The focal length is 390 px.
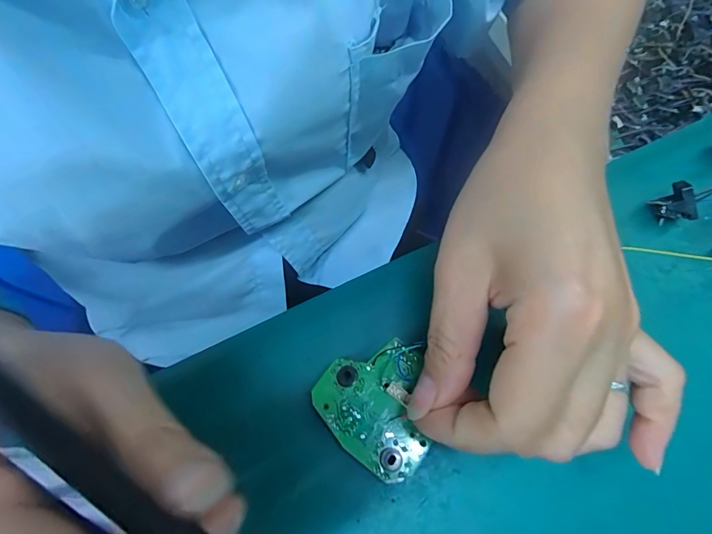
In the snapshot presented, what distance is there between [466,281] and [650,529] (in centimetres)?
14.2

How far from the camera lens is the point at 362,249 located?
0.350 meters

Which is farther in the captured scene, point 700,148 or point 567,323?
point 700,148

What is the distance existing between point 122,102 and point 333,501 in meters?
0.195

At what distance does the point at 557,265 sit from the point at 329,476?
0.131m

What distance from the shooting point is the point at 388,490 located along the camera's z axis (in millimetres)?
171

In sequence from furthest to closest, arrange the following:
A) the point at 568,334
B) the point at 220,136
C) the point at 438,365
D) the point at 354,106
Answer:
the point at 354,106, the point at 220,136, the point at 438,365, the point at 568,334

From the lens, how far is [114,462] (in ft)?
0.344

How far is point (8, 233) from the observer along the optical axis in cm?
18.3

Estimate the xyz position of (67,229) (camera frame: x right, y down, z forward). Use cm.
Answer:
(-14.5, -1.9, 19.6)

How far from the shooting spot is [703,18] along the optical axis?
0.460 metres

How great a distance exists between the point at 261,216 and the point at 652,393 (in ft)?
0.736

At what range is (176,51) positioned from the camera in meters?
0.170

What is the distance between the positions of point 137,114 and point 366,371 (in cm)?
15.4

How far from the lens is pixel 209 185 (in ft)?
0.676

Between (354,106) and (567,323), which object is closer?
(567,323)

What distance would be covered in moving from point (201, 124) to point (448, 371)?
15.6cm

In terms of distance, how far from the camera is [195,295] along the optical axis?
0.982 ft

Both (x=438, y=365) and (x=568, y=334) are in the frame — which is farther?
(x=438, y=365)

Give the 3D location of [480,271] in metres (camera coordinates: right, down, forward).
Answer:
(0.045, 0.002, 0.140)

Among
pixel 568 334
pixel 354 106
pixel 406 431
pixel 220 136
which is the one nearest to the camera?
pixel 568 334

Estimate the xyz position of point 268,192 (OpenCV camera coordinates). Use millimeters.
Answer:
(-56, -48, 249)

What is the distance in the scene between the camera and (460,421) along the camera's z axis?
13.3 cm
